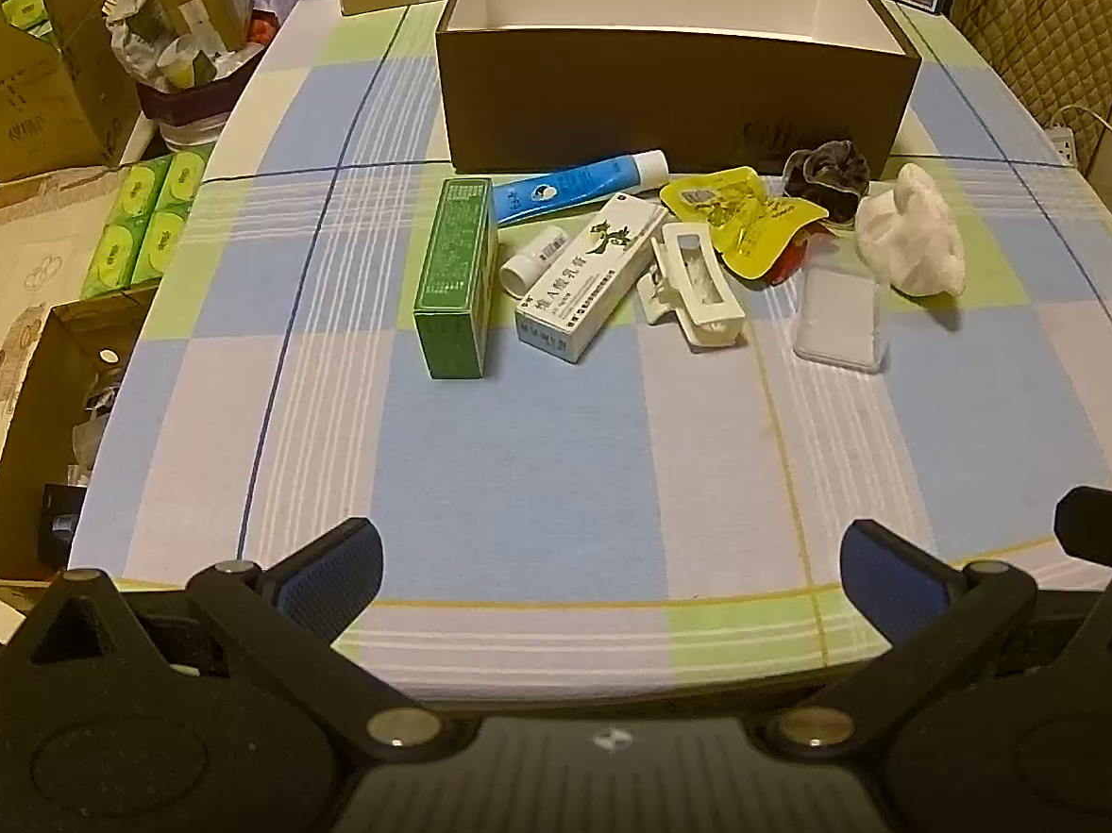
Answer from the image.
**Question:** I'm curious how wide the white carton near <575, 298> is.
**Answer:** 0.046 m

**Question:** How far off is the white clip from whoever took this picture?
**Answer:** 0.417 m

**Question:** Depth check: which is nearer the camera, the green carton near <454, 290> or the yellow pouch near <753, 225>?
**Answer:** the green carton

